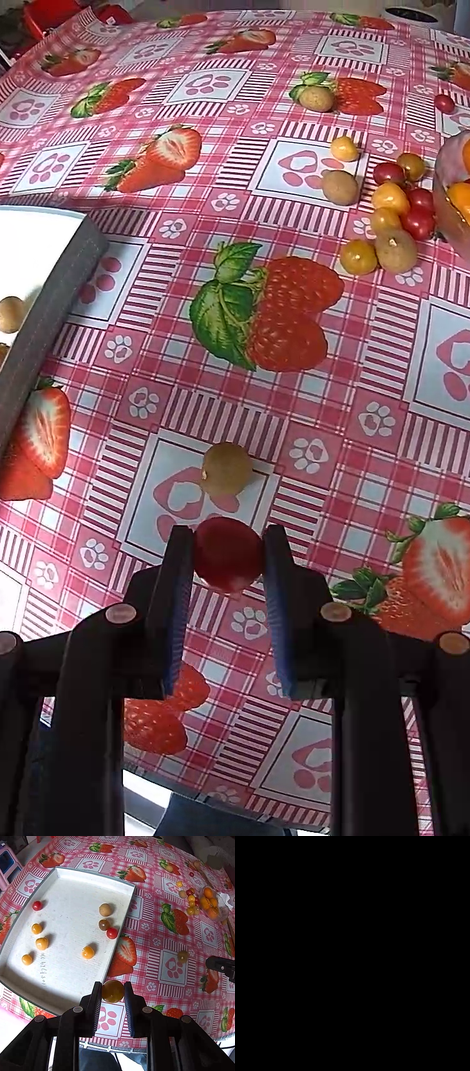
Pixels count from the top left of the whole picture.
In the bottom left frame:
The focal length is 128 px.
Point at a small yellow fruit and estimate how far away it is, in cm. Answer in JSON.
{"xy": [113, 991], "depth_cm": 11.1}
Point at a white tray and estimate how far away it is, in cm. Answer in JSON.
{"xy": [8, 943], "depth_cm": 19.5}
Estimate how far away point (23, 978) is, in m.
0.20
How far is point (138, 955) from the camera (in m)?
0.24
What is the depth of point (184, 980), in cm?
24.3
